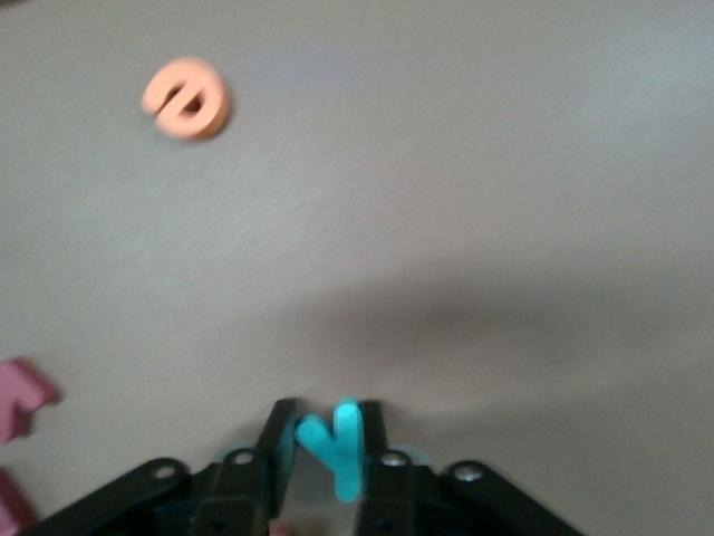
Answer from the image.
[request] Estimate how far the point at (x=696, y=348) lies from the point at (x=652, y=461) in the physical scene. No need to be exact. Say it as you would aloud.
[reply] forty-five millimetres
[request] how about the point at (x=38, y=270), is it farther than 300 millimetres from the camera
Reply YES or NO.
[reply] NO
[request] The point at (x=420, y=331) is how far from the camera? No need to be exact. Say it as you would aloud.
[reply] one hundred fifty-nine millimetres
[request] Guess how far the point at (x=481, y=156) is from the lens. No need to be exact. Say it as you would aloud.
[reply] one hundred fifty-eight millimetres
